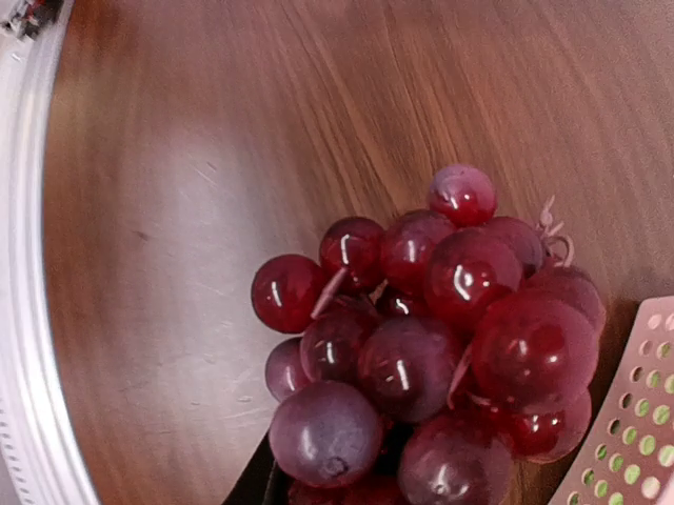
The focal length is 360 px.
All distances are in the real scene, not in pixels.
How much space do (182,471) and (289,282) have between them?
18.2 cm

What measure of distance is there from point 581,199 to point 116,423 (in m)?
0.32

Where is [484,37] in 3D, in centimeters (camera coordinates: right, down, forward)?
(9.3, -13.9, 19.2)

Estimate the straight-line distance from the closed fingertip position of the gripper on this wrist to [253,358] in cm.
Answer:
10.2

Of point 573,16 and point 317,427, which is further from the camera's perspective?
point 573,16

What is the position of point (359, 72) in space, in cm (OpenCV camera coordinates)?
(1.1, -10.7, 19.7)

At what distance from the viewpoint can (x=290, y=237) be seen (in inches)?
7.40

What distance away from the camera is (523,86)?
18.4 centimetres

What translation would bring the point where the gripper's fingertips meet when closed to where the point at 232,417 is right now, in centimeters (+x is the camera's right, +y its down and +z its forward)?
(-6.3, 3.9, 8.6)

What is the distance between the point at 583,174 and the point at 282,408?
8.06 inches

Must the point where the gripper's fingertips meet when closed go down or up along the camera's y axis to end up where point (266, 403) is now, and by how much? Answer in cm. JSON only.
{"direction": "down", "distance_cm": 2.8}

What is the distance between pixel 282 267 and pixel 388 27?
0.19 metres

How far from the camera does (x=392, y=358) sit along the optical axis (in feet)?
0.20

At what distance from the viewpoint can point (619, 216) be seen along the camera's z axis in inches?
6.62

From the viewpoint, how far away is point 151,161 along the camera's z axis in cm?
20.5

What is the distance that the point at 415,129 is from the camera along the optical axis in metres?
0.19

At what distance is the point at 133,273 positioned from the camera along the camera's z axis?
0.20m

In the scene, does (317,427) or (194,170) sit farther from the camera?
(194,170)

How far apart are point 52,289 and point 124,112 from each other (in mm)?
143

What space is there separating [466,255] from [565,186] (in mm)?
158

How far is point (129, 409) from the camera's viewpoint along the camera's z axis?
0.19 m

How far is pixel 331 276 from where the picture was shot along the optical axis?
0.286 ft

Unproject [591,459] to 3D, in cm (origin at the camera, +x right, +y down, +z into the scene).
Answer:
(13.3, 11.2, 13.5)

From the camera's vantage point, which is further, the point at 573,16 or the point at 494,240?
the point at 573,16

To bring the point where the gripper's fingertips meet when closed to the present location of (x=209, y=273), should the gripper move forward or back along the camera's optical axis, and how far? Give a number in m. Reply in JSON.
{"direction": "forward", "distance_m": 0.098}
